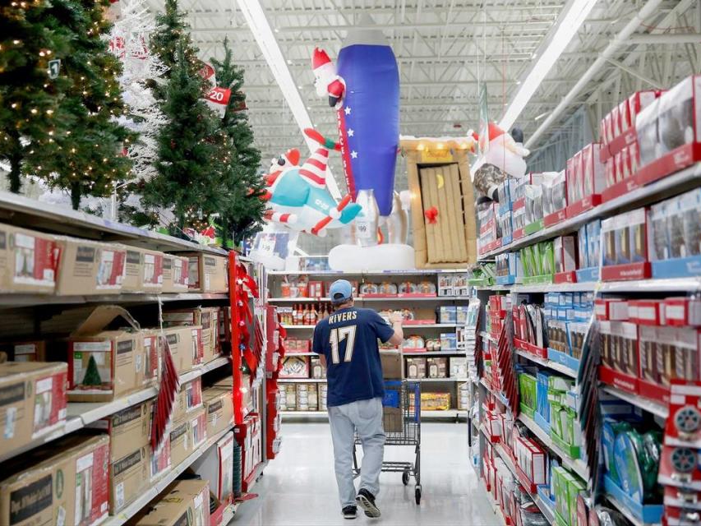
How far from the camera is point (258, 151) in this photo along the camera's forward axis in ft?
19.9

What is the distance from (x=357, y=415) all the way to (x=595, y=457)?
2626 millimetres

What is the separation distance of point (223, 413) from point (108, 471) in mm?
1888

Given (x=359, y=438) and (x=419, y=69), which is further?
(x=419, y=69)

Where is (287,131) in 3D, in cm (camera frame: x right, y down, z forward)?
(-193, -401, 1866)

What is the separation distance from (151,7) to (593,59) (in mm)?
8878

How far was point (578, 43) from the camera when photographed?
11.5 metres

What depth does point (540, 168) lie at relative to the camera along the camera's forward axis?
65.9 ft

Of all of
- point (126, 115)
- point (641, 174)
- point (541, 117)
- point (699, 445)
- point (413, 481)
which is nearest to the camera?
point (699, 445)

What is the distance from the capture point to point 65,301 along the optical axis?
2224mm

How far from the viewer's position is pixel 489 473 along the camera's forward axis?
5.29m

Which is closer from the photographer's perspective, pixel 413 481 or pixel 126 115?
pixel 126 115

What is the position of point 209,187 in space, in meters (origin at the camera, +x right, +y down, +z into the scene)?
(-0.99, -0.53, 4.30)

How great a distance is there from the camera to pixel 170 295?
344cm

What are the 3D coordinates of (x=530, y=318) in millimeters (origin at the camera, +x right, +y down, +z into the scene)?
(1061, 327, 3640)

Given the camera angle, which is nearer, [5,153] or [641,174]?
[641,174]

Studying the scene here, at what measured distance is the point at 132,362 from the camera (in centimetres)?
271

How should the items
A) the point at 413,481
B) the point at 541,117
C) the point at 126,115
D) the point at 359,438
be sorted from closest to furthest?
the point at 126,115, the point at 359,438, the point at 413,481, the point at 541,117

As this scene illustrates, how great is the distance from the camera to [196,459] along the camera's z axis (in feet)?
13.3

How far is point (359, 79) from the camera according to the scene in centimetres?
652

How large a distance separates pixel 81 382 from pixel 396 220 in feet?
20.0

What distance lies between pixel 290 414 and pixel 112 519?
21.4ft

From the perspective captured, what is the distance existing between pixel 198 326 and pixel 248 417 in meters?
1.57
